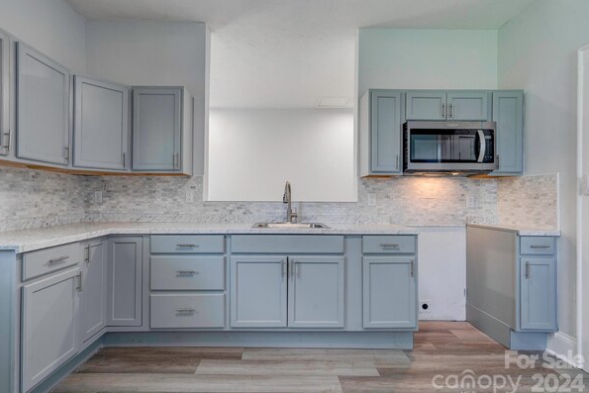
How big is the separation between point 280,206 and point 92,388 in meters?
1.89

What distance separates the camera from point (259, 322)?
254 cm

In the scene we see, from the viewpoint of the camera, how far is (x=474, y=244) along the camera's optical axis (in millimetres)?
3114

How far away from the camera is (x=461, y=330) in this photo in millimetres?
2984

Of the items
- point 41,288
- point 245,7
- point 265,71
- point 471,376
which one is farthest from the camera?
point 265,71

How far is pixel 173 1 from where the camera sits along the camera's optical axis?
2787 mm

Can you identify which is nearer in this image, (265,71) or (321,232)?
(321,232)

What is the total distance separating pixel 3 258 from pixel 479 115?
133 inches

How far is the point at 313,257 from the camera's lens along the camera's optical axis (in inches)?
101

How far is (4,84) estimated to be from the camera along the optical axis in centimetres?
185

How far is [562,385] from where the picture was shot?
2.10m

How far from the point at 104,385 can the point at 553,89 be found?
3.66 m

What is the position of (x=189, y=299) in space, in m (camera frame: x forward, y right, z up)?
(2.54, -0.78, -0.77)

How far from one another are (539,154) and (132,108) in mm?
3289

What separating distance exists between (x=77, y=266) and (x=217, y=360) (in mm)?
1110

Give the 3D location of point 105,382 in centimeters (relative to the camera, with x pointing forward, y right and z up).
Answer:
(207, -115, -113)

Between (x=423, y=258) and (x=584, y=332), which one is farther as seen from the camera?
(x=423, y=258)

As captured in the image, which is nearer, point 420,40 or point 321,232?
point 321,232

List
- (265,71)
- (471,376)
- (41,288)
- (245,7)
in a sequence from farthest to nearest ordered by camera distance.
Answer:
(265,71), (245,7), (471,376), (41,288)

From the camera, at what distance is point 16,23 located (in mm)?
2296

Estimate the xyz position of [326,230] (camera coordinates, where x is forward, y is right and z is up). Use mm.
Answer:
(2559, 235, -251)

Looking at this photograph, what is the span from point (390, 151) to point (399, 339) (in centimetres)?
148

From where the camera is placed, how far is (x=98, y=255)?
2399mm
